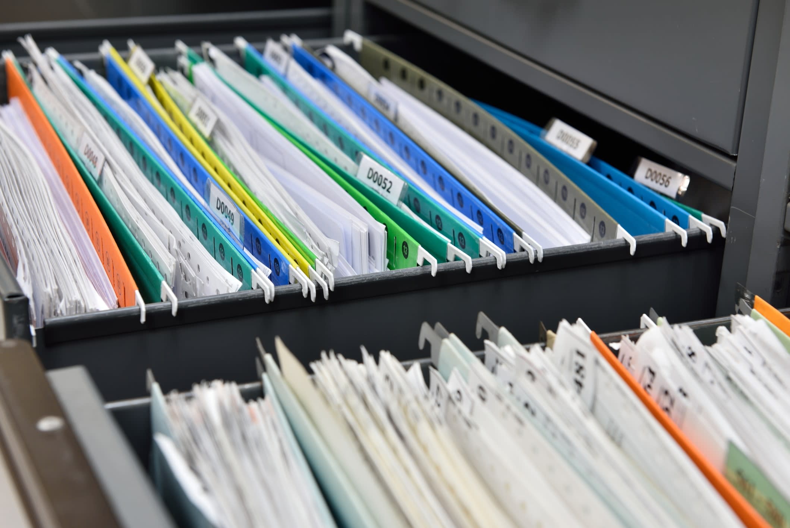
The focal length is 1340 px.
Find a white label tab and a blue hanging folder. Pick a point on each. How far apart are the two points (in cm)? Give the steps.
White label tab: at (225, 210), depth ≈ 98.1 cm
Blue hanging folder: at (591, 180), depth ≈ 106.7 cm
Offset across the image ≈ 28.1 cm
Depth offset = 106.7 − 98.1 = 8.6 cm
Distance = √(offset across the image² + depth offset²) = √(28.1² + 8.6²) = 29.4 cm
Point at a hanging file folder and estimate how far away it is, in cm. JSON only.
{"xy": [490, 136], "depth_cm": 114.5}
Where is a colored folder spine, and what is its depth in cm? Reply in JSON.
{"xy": [199, 164], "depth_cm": 103.2}
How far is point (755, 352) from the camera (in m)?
0.764
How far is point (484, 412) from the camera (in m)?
0.718
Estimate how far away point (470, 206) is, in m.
0.999
